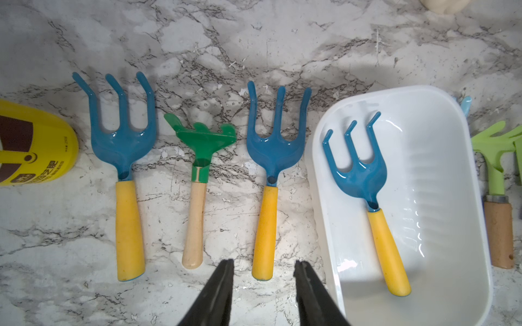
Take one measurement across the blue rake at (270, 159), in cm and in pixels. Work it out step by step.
Physical size ~ 21.0 cm
Edge pixels: (257, 279), (279, 87)
Apparent size = sqrt((279 - 257)**2 + (279 - 87)**2) = 193 px
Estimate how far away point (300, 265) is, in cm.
9.0
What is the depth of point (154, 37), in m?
0.221
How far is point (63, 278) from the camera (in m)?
0.212
